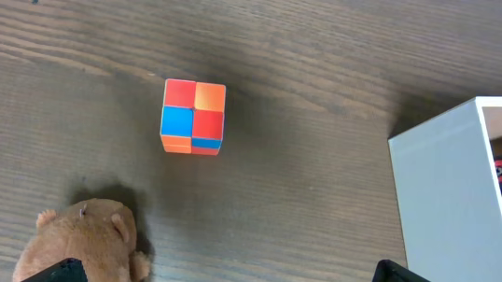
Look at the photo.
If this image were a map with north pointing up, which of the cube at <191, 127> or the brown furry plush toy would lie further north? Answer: the cube
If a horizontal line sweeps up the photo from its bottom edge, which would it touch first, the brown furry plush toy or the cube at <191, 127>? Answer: the brown furry plush toy
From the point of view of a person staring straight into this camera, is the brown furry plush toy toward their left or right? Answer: right
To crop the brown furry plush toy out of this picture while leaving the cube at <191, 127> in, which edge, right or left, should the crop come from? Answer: left
